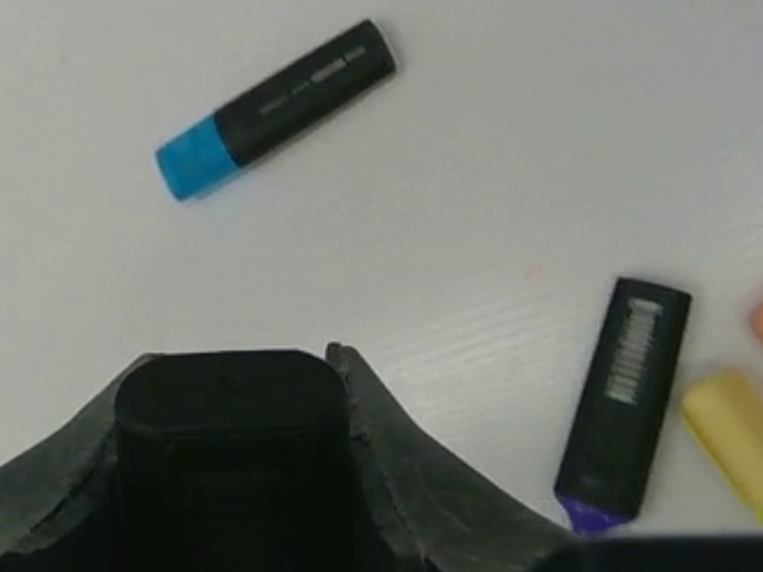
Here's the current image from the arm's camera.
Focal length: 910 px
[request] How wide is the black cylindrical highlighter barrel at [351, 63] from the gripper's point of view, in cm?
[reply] About 2.4 centimetres.
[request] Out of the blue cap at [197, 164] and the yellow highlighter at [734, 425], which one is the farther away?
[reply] The blue cap, by depth.
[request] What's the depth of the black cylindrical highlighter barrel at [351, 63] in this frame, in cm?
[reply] Maybe 33.9 centimetres.
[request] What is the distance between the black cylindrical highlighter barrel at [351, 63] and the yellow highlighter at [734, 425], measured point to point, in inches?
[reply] My estimate is 7.0 inches.
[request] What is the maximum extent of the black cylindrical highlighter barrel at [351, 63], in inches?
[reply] 2.9 inches or so.
